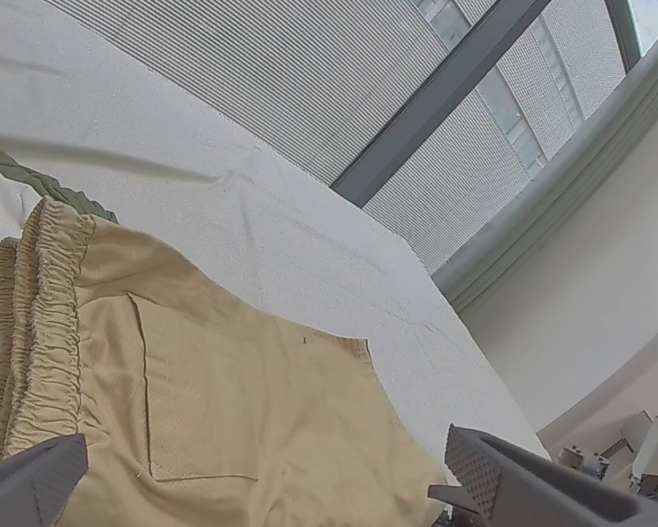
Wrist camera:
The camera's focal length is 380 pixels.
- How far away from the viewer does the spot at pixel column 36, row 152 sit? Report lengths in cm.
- 32.0 centimeters from the camera.
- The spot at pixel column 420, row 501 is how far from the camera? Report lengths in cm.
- Estimated at 35.4 centimeters.
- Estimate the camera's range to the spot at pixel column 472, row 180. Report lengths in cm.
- Estimated at 171.3 centimeters.
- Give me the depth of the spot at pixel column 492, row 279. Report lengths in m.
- It's roughly 1.996 meters from the lens.
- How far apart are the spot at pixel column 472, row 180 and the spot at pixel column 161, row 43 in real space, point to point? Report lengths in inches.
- Close to 55.0 inches.
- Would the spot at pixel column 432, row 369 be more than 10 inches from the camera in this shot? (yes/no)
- Yes.
